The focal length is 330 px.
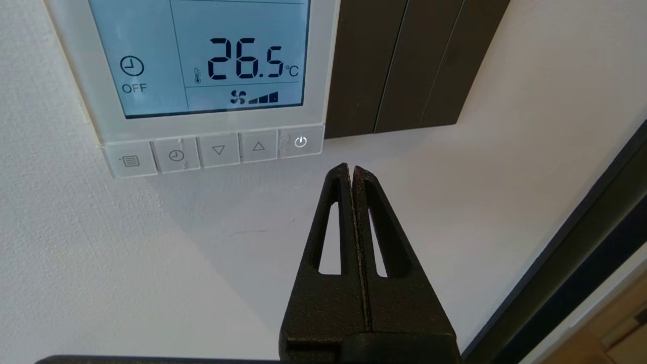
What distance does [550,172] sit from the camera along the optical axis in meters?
0.286

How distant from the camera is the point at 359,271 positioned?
0.085m

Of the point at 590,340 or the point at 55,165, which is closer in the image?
the point at 55,165

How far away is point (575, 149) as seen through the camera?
0.917ft

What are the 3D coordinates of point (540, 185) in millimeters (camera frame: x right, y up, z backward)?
(195, 1, -293)

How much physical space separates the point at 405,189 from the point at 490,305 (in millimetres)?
324

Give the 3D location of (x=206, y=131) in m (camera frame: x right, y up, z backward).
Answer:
(-0.044, 0.021, -0.125)

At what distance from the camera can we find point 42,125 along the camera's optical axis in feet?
0.388

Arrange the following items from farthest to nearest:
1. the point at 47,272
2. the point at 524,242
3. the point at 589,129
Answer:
the point at 524,242
the point at 589,129
the point at 47,272

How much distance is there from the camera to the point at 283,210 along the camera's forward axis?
18.8cm

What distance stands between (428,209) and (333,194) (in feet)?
0.492

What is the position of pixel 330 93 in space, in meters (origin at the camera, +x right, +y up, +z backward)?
(0.003, 0.039, -0.139)

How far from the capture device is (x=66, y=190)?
0.136m

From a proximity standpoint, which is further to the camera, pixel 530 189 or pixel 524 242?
pixel 524 242

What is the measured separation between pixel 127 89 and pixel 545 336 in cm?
87.6

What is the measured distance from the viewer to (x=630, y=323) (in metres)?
1.354

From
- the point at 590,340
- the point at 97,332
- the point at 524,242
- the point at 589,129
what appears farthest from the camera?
the point at 590,340

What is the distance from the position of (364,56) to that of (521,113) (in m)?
0.146

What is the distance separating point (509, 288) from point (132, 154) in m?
0.469

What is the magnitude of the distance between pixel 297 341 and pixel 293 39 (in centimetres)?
9.7

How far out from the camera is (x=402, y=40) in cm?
13.7

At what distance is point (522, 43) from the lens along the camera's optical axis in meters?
0.183

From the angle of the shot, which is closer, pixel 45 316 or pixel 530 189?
pixel 45 316
